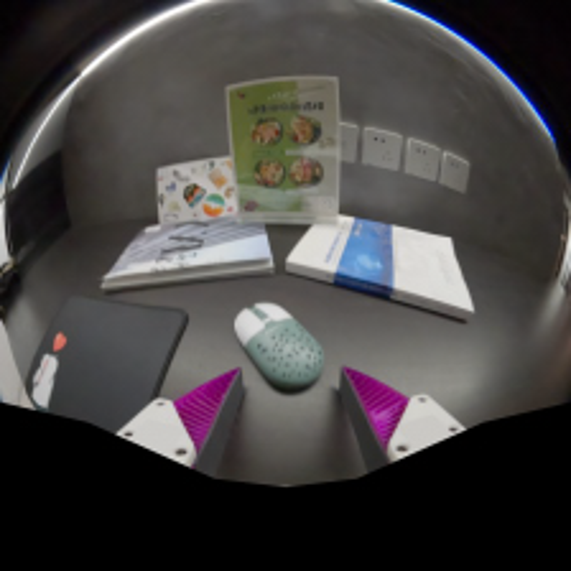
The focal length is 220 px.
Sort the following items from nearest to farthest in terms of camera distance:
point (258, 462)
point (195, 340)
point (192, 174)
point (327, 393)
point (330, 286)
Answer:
point (258, 462)
point (327, 393)
point (195, 340)
point (330, 286)
point (192, 174)

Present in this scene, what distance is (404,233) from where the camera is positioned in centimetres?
40.2

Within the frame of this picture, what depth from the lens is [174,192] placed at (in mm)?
456

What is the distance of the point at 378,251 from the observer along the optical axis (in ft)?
1.137

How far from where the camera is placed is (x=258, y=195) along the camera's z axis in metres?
0.422

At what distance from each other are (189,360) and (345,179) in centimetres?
45.2

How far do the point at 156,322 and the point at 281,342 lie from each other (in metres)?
0.163

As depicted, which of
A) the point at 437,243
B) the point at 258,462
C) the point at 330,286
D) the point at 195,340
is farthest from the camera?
the point at 437,243

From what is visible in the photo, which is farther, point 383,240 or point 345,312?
point 383,240

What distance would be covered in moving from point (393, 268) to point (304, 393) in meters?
0.226

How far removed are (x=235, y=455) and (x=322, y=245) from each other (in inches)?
12.28

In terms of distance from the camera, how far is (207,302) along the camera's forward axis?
282 millimetres

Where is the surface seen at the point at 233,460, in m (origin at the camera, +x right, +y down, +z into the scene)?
(-0.042, 0.140, 0.132)

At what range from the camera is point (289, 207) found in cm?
42.9

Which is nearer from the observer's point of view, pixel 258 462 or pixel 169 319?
pixel 258 462

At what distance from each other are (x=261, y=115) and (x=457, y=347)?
0.489m

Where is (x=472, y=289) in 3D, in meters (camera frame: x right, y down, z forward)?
(0.360, 0.009, 0.313)

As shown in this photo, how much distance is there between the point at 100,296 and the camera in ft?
0.902

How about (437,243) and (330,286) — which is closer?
(330,286)

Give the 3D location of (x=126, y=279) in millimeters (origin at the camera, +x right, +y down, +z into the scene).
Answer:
(-258, -9, 292)

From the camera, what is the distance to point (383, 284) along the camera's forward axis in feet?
0.923

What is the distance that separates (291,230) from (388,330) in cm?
28.7

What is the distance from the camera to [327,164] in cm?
36.4
